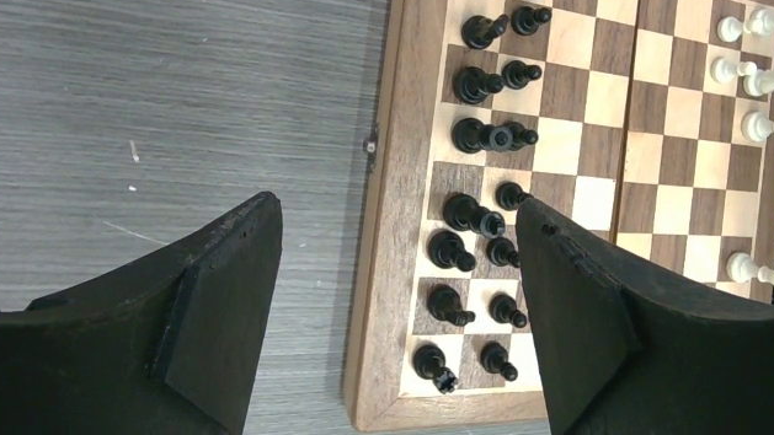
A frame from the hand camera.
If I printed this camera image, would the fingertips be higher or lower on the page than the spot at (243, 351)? Higher
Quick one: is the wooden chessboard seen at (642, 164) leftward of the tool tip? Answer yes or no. No
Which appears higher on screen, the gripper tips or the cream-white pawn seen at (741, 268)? The gripper tips
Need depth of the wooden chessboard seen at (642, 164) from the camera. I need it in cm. 32.1 centimeters
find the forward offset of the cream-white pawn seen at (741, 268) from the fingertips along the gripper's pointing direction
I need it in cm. 7.7 centimeters
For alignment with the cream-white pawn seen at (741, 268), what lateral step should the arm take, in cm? 22.2 centimeters right
